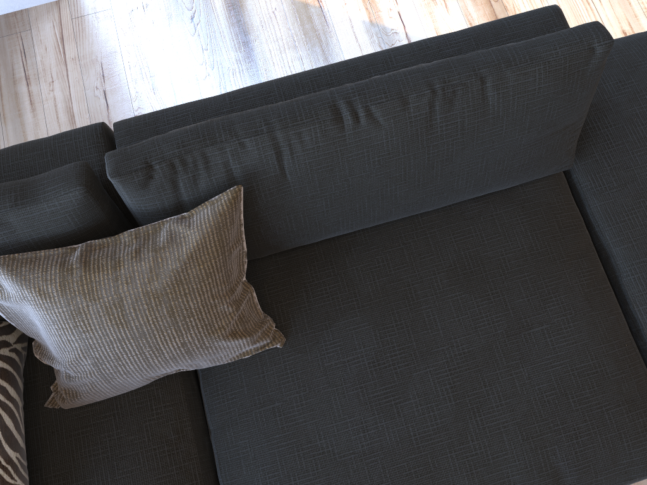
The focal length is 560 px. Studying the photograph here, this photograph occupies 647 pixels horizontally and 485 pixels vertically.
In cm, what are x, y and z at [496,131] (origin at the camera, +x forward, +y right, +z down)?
(108, 34, -23)

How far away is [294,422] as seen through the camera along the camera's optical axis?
1.16m

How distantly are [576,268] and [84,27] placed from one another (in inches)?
67.2

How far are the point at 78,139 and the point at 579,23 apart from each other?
1.59 meters

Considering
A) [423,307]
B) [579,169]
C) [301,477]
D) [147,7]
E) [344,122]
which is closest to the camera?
[344,122]

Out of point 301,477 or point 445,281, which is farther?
point 445,281

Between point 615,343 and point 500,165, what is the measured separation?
0.45m

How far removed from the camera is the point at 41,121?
1.80 metres

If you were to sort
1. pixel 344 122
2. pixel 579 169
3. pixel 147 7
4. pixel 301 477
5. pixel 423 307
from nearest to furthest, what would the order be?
pixel 344 122, pixel 301 477, pixel 423 307, pixel 579 169, pixel 147 7

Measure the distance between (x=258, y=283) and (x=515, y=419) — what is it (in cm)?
61

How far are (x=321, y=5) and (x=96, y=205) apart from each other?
3.97ft

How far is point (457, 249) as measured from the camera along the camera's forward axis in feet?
4.10

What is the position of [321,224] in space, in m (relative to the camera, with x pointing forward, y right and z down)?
(1.17, 0.00, -0.06)

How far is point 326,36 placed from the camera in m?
1.84

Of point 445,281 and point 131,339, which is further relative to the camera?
point 445,281

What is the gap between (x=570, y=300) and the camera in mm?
1210

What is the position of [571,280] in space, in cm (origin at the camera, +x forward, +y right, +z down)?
(123, 54, 6)

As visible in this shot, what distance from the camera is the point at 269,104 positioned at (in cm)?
113

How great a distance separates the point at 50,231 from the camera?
39.7 inches

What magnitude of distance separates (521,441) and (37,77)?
1794mm

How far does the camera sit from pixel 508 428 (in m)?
1.14

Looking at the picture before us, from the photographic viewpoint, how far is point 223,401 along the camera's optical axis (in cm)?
120

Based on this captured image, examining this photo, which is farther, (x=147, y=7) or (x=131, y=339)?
(x=147, y=7)
